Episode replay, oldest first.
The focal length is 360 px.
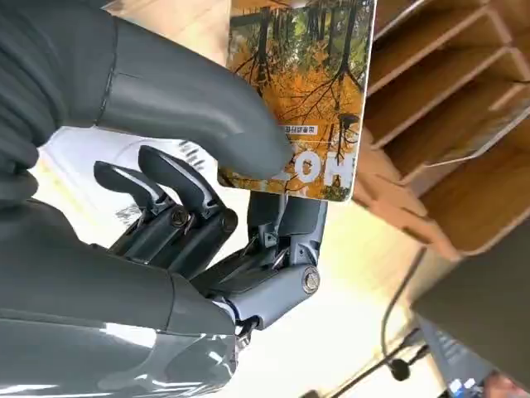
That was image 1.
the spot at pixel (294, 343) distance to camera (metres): 0.373
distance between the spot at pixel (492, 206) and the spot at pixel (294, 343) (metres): 0.243
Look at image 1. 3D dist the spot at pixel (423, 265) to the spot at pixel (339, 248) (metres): 0.128
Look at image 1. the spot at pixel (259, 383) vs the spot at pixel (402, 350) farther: spot at pixel (402, 350)
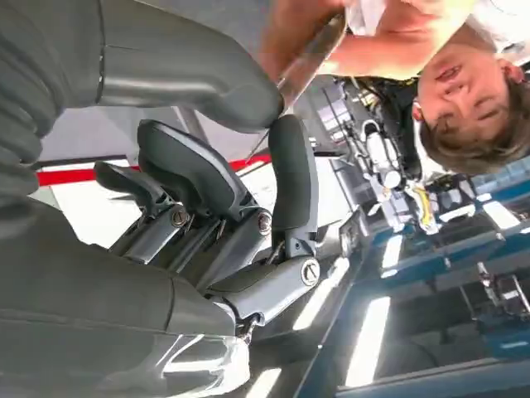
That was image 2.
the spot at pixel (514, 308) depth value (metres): 1.798
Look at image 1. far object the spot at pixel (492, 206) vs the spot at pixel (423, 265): spot at pixel (423, 265)
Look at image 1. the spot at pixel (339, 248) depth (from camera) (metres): 0.352
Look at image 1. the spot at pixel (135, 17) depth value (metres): 0.237
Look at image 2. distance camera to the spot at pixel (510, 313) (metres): 1.826
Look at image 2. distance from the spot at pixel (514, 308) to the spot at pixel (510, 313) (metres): 0.049
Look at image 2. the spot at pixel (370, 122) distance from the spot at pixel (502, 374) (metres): 1.642
